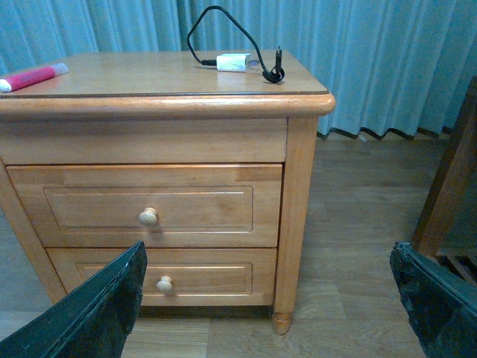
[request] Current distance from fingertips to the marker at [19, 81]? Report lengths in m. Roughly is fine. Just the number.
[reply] 0.41
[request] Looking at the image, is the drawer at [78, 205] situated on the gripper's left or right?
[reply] left
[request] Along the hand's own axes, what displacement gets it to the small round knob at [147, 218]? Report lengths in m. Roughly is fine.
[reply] 0.13 left; 0.18 down; 0.25 forward
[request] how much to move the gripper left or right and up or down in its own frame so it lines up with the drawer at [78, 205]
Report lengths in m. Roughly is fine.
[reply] 0.24 left; 0.17 down
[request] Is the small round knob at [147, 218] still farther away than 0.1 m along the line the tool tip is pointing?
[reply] yes
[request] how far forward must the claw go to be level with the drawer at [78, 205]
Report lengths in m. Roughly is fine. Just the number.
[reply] 0.27
